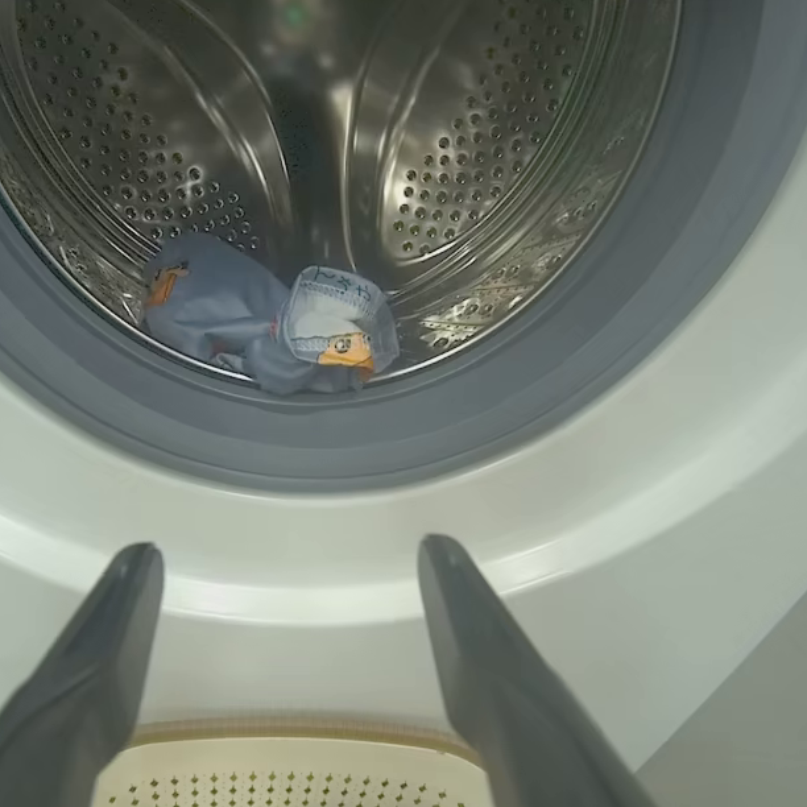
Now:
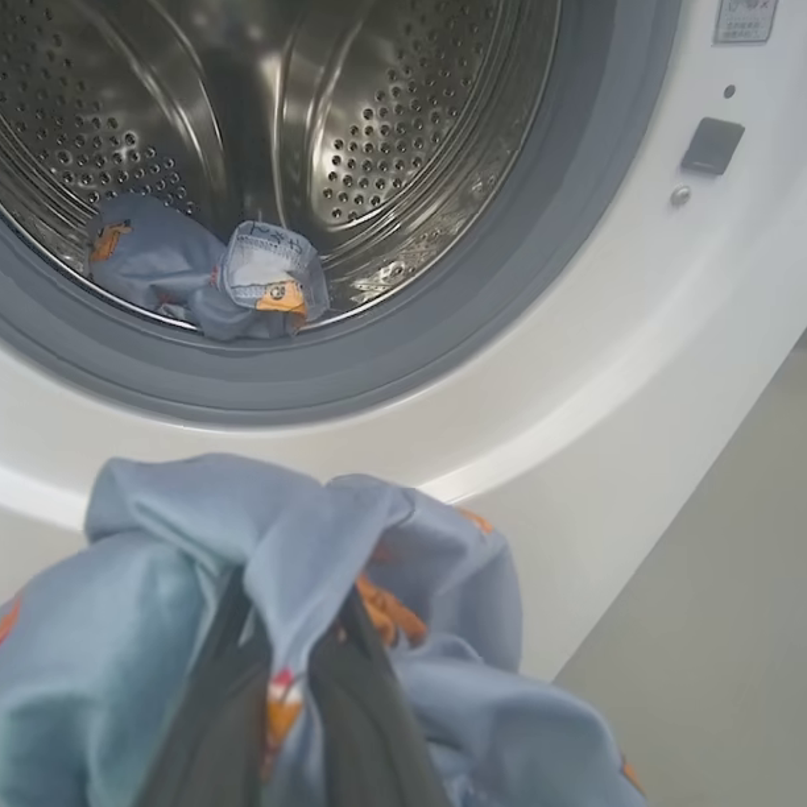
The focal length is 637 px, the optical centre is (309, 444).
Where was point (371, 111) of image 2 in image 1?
[447, 139]
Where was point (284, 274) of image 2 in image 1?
[349, 325]
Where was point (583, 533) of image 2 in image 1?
[689, 620]
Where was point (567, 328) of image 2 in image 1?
[681, 393]
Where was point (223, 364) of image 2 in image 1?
[279, 425]
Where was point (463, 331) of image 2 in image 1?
[557, 395]
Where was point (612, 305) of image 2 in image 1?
[737, 366]
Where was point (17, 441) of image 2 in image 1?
[55, 505]
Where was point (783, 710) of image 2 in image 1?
out of view
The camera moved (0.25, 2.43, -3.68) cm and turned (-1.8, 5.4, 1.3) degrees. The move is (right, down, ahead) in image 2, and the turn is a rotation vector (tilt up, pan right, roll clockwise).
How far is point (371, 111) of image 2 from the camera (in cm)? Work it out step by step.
In image 1: (447, 139)
Lens distortion: small
Without the rotation = (447, 139) rotated by (1.8, -5.4, -1.3) degrees = (380, 117)
Disparity in x = 380 - 371 = 9 px, too small to triangulate
Depth by eye ≈ 53.5 cm
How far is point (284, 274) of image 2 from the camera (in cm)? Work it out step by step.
In image 1: (349, 325)
Lens distortion: small
Without the rotation = (349, 325) rotated by (1.8, -5.4, -1.3) degrees = (286, 304)
Disparity in y = 304 - 274 = 30 px
Pixels from centre = 304 - 444 = -140 px
Depth = (focal length * move down - pixels from centre * move ahead) / disparity = (637 * 2.43 - (-140) * (-3.68)) / 30 = (1547.91 - 515.2) / 30 = 1032.71 / 30 = 34.4 cm
